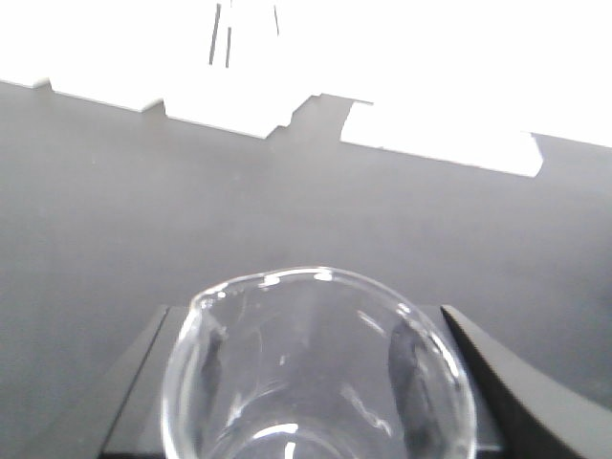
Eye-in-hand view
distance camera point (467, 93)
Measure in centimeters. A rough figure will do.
about 70 cm
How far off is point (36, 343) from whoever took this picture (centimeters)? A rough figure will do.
about 27 cm
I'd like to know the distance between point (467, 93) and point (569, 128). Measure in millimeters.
about 146 mm
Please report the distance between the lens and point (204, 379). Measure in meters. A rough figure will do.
about 0.10 m
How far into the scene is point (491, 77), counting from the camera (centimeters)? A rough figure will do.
about 66 cm
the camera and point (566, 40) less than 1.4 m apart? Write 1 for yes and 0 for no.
1
